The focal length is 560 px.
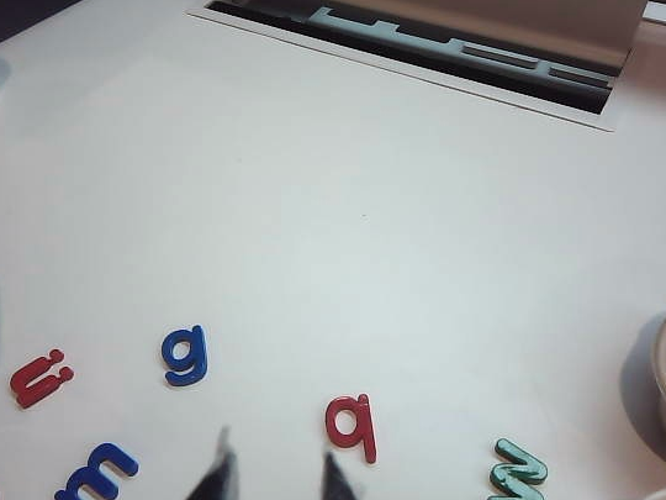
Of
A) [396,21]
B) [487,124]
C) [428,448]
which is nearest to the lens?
[428,448]

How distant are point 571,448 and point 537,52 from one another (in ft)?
1.088

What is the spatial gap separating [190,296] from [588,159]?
0.276m

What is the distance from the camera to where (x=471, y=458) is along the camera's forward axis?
0.867ft

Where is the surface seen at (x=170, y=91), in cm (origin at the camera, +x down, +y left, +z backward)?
(-13.1, 13.4, -46.3)

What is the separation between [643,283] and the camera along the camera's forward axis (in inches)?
12.50

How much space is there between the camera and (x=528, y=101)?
0.424 metres

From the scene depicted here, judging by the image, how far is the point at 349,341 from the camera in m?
0.307

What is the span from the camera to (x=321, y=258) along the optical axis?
343mm

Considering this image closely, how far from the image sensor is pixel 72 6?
56.6cm

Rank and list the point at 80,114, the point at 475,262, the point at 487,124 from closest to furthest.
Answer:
the point at 475,262, the point at 487,124, the point at 80,114

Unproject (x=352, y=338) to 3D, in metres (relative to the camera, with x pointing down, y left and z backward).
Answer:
(0.049, -0.010, -0.308)

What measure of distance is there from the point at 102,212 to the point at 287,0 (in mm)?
297

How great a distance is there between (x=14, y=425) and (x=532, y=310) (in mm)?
280

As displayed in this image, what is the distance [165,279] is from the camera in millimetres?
342

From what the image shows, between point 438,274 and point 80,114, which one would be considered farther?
point 80,114

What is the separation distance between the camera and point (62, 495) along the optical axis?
0.261 m

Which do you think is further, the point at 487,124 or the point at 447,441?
the point at 487,124

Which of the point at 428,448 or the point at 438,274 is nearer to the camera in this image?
the point at 428,448

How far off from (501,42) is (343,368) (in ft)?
1.089

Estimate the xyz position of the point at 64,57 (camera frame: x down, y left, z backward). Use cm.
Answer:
(-17.4, 24.3, -50.6)

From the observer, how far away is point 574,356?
293mm

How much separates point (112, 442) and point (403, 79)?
0.334 meters
